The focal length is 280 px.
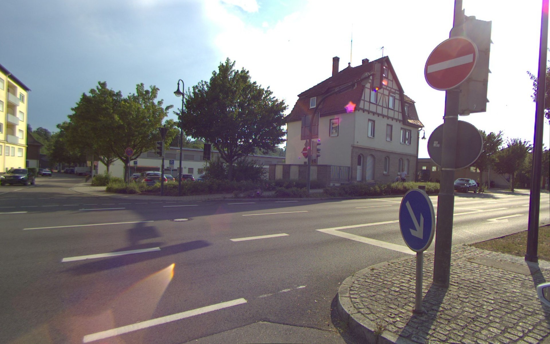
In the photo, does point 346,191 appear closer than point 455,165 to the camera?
No

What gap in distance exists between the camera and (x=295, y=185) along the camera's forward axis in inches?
703

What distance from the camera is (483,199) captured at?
19189 millimetres

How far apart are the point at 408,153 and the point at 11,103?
53583mm

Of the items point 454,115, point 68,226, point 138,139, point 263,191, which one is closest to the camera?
point 454,115

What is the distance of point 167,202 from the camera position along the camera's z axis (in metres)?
12.7

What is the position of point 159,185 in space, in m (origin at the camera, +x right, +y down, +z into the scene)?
(-7.33, 0.71, 17.55)

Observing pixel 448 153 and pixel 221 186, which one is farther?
pixel 221 186

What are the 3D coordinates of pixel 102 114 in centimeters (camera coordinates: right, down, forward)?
(-1297, -421, 2091)

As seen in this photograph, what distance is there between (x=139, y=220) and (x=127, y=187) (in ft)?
41.0

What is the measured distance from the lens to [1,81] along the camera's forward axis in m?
35.9

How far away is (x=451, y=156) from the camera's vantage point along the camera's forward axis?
3.44 meters

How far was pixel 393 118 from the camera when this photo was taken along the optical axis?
27.7 metres

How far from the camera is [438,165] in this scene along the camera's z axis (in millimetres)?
3523

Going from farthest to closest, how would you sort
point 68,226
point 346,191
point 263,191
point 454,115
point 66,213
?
point 346,191 > point 263,191 > point 66,213 > point 68,226 > point 454,115

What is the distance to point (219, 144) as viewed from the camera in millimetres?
23250

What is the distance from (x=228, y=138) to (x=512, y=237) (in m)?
16.6

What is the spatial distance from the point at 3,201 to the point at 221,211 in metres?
9.56

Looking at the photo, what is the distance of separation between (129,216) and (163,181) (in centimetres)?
1204

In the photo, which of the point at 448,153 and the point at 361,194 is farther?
the point at 361,194

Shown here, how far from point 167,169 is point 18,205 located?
96.2 feet

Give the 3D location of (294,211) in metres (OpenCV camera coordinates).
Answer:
(0.68, 1.39, 10.87)

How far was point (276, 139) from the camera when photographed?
21088mm
